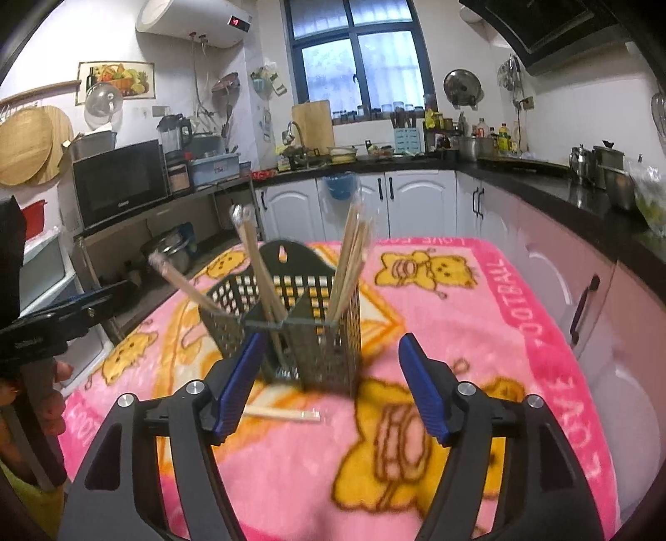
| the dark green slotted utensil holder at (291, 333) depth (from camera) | 244 mm |
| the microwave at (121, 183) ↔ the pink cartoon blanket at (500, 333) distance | 1171 mm |
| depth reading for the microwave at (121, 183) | 672 mm |
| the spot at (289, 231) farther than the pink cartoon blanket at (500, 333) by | 1382 mm |
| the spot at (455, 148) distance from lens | 1400 mm |
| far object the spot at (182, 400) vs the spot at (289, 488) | the spot at (289, 488) |
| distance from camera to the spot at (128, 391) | 279 mm |
